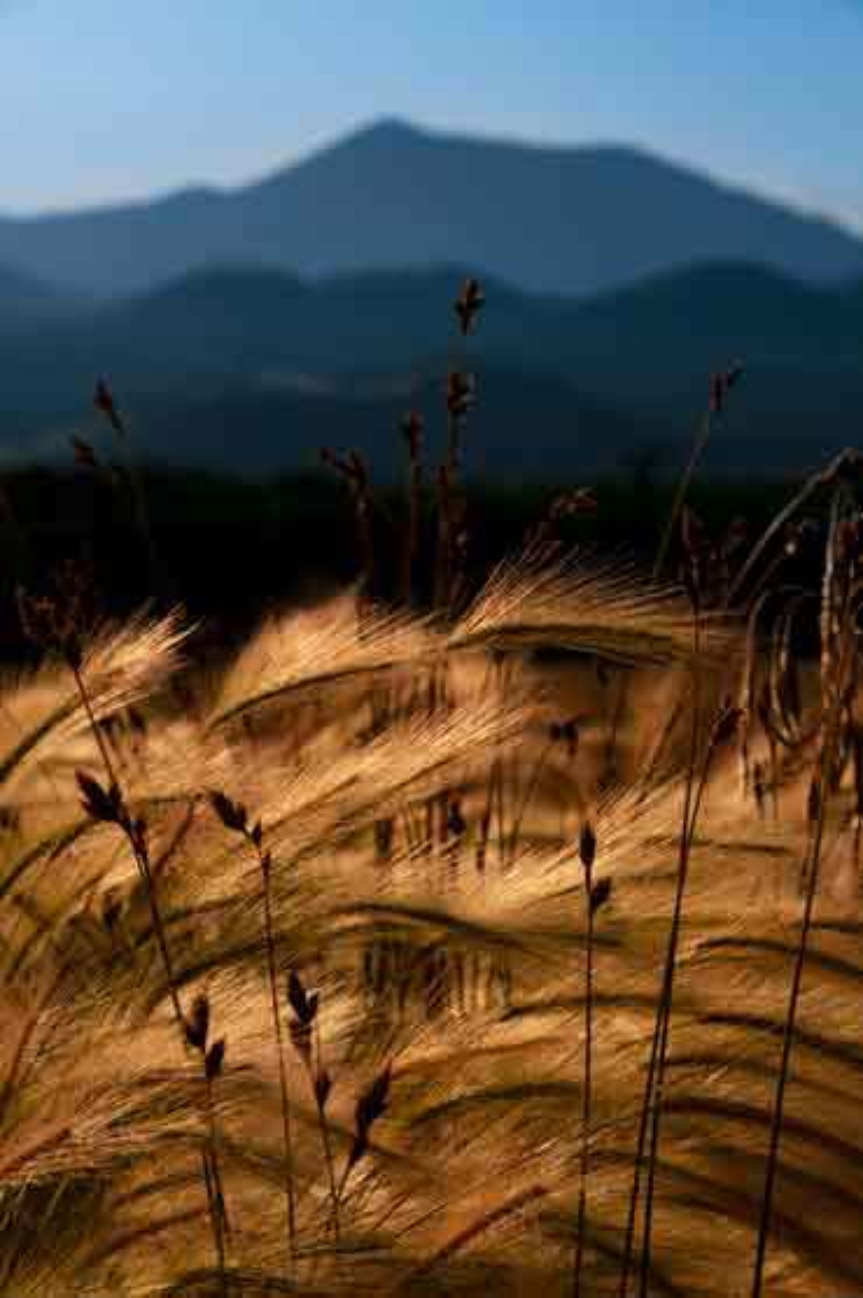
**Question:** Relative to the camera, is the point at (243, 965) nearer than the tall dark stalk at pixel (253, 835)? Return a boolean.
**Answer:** False

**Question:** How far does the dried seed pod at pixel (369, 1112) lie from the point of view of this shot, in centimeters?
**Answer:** 57.0 centimeters.

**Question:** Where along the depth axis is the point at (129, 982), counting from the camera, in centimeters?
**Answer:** 72.3 centimeters.

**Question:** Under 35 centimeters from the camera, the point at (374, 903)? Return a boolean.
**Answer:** False

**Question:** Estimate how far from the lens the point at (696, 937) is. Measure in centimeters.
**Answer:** 73.8 centimeters.

